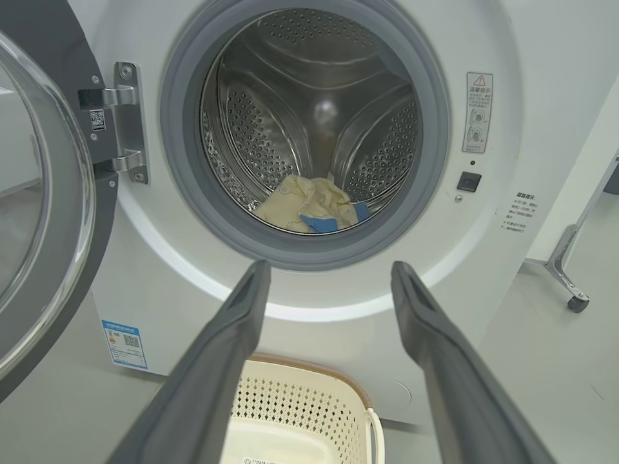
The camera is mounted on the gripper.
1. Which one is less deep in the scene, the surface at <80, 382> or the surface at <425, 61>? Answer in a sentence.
Depth-wise, of the surface at <80, 382> and the surface at <425, 61>, the nearer is the surface at <425, 61>.
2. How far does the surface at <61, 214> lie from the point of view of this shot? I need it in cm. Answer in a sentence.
In this image, the depth of the surface at <61, 214> is roughly 26.9 centimeters.
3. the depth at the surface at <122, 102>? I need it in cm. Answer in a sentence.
The distance between the lens and the surface at <122, 102> is 32.8 centimeters.
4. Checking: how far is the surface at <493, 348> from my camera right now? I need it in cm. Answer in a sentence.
The distance between the lens and the surface at <493, 348> is 74.4 centimeters.
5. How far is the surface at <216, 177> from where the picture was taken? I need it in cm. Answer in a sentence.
Along the camera's viewing axis, the surface at <216, 177> is 42.2 centimeters out.
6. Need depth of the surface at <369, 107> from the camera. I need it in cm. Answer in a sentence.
The surface at <369, 107> has a depth from the camera of 56.4 centimeters.
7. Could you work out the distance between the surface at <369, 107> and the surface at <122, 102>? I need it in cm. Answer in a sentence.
The segment joining the surface at <369, 107> and the surface at <122, 102> has a length of 39.6 centimeters.
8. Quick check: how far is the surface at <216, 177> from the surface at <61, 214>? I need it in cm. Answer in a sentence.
The segment joining the surface at <216, 177> and the surface at <61, 214> has a length of 18.4 centimeters.
